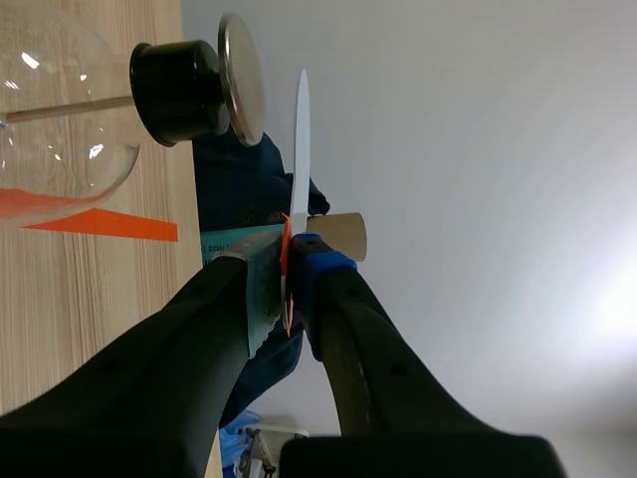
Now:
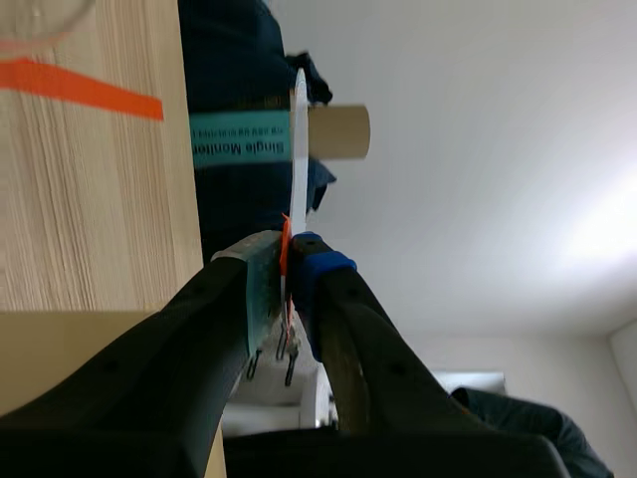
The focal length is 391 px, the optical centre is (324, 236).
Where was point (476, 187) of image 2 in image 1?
[480, 276]
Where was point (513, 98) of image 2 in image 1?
[499, 191]
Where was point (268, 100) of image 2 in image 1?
[271, 215]
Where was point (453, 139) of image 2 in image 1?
[450, 233]
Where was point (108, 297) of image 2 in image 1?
hidden
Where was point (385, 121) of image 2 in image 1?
[384, 222]
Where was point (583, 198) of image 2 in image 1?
[590, 279]
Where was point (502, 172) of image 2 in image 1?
[503, 260]
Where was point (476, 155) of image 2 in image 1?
[475, 246]
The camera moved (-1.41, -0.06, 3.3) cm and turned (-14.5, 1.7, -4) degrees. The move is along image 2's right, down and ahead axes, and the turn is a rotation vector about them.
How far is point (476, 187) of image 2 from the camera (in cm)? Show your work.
Same point in image 1: (480, 276)
Lens distortion: small
Corrected for the turn = (480, 276) rotated by (14.5, -1.7, 4) degrees = (467, 187)
Shift in x = 467 − 476 = -9 px, too small to triangulate
Depth ≈ 124.3 cm
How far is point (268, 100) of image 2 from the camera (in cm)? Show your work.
Same point in image 1: (271, 215)
Lens distortion: small
Corrected for the turn = (271, 215) rotated by (14.5, -1.7, 4) degrees = (261, 108)
Shift in y = 108 − 100 = 8 px, too small to triangulate
Depth ≈ 49.6 cm
